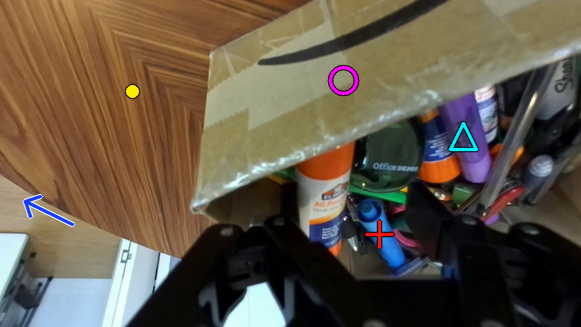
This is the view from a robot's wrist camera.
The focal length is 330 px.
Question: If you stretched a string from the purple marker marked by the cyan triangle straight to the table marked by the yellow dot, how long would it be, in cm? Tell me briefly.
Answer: ~19.6 centimeters

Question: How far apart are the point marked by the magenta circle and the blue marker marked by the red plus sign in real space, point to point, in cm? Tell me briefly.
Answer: Around 14.5 centimeters, point to point.

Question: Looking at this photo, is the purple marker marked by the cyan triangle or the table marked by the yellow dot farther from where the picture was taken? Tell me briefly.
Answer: the table

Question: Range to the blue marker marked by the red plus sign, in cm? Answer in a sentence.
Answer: It's 24.0 centimeters away.

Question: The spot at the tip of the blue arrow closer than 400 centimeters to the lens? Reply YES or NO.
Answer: YES

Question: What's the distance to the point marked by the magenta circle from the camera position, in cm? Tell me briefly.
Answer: Roughly 12.9 centimeters.

